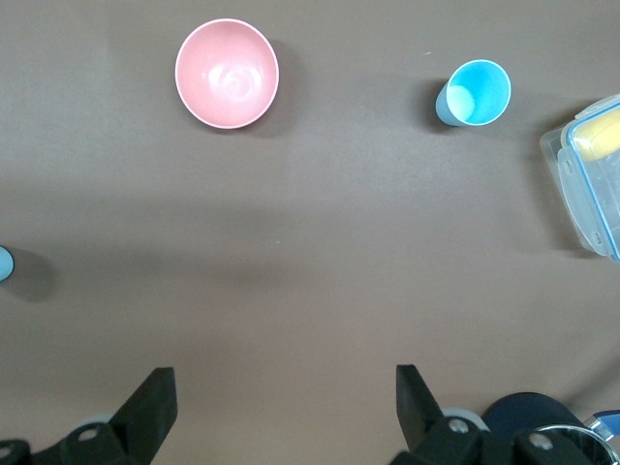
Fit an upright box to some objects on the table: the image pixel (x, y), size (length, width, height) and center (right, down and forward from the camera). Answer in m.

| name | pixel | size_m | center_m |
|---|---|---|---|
| light blue object | [479, 91] | [0.080, 0.074, 0.065] | [0.206, -0.178, 0.489] |
| pink bowl | [227, 71] | [0.130, 0.129, 0.048] | [-0.108, -0.209, 0.505] |

